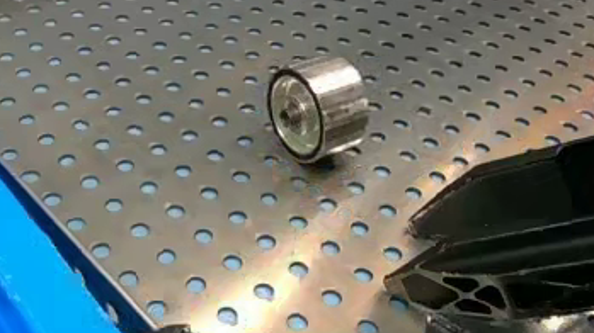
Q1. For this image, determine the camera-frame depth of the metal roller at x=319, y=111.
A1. around 10.5 inches

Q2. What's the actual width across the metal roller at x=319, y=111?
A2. around 1.6 inches

